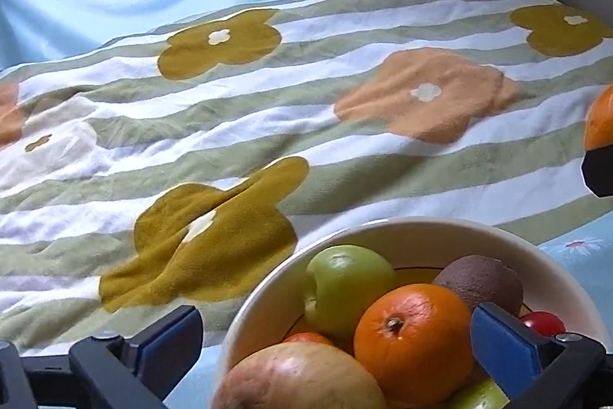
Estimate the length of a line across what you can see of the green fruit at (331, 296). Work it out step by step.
Real size ~ 5.0 cm
Edges: (309, 324), (371, 250)
Apparent size = sqrt((371 - 309)**2 + (324 - 250)**2) = 97 px
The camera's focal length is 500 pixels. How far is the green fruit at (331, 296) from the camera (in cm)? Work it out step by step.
Depth = focal length * real size / apparent size = 500 * 5.0 / 97 = 25.8 cm
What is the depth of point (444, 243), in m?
0.289
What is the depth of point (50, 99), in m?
0.903
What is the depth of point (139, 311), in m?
0.511
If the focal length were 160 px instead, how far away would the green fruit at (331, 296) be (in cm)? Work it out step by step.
Depth = focal length * real size / apparent size = 160 * 5.0 / 97 = 8.2 cm
